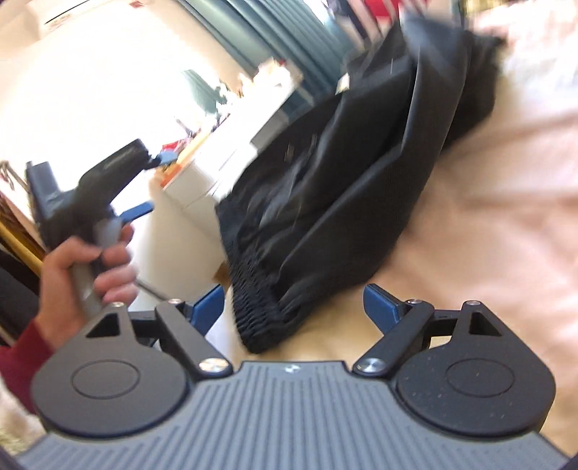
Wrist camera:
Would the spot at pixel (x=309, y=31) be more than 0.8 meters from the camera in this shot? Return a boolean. True
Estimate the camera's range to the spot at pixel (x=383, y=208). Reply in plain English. About 0.24 meters from the camera.
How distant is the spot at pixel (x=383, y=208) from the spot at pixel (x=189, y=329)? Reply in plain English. They're about 0.21 meters apart.
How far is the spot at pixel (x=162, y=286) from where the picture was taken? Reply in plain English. 1.34 meters, roughly.
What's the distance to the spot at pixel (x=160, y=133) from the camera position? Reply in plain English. 1.43 meters.
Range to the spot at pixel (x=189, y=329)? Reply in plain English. It's 0.07 meters away.
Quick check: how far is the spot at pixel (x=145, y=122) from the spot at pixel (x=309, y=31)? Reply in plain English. Best guess: 1.23 meters.
